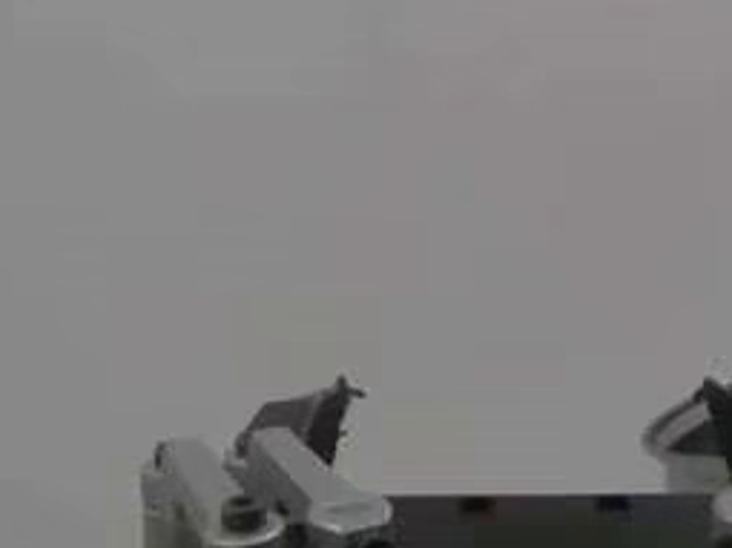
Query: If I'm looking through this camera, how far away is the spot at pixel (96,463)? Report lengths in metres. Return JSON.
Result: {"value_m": 0.587}
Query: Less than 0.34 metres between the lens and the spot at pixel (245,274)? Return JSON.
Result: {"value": false}
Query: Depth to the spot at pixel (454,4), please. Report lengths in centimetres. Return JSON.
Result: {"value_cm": 58.2}
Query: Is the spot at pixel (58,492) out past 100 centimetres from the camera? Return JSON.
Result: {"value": false}
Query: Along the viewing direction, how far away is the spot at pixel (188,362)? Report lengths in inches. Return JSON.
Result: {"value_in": 23.0}
